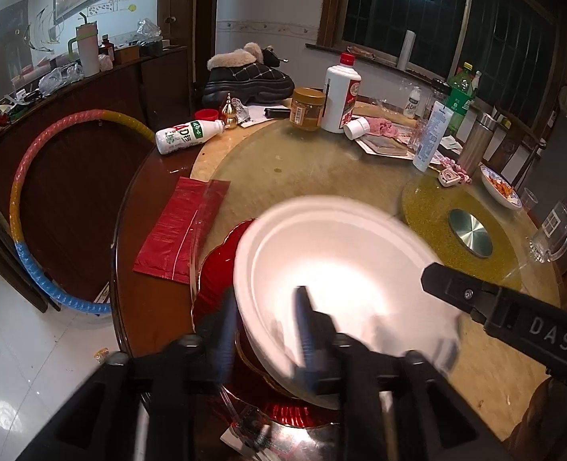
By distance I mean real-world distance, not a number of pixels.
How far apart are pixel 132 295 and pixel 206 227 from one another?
13.0 centimetres

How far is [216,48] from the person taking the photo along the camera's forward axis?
1.488 meters

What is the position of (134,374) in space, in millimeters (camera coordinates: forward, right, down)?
(61, -48, 48)

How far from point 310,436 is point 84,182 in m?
1.138

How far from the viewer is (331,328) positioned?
9.2 cm

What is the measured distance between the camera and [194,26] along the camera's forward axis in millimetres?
1102

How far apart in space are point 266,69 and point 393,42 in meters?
1.337

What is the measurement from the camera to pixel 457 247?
34.6 cm

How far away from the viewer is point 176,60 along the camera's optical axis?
107.5 centimetres

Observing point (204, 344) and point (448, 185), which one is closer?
point (204, 344)

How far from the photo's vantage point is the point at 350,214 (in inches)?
6.73

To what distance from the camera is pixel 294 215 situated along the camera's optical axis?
0.157 metres

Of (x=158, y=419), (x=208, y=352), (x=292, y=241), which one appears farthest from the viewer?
(x=292, y=241)

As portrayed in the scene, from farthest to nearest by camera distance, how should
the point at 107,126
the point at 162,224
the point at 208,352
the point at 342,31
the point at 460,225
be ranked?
the point at 342,31
the point at 107,126
the point at 460,225
the point at 162,224
the point at 208,352

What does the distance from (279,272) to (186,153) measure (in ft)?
1.296

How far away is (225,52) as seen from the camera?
1.497m

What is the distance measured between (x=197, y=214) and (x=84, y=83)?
94.7 centimetres

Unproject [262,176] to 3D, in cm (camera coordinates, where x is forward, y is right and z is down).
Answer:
(40.8, -3.4, -9.1)

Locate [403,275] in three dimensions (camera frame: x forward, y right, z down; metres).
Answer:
(0.161, 0.087, 0.032)

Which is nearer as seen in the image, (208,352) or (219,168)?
(208,352)

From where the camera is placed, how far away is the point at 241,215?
34.4cm

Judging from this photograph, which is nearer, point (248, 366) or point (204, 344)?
point (204, 344)

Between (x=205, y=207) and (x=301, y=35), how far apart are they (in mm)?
1627
